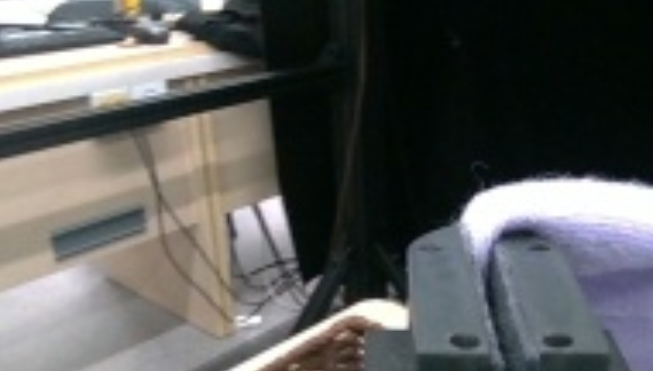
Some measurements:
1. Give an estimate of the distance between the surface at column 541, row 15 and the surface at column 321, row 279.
2.5 feet
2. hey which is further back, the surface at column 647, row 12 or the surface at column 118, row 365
The surface at column 118, row 365
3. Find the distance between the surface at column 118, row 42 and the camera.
6.1 feet
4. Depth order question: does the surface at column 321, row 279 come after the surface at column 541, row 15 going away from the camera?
Yep
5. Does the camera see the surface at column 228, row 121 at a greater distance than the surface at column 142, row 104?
Yep
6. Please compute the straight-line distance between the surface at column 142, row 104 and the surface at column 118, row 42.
2.0 feet
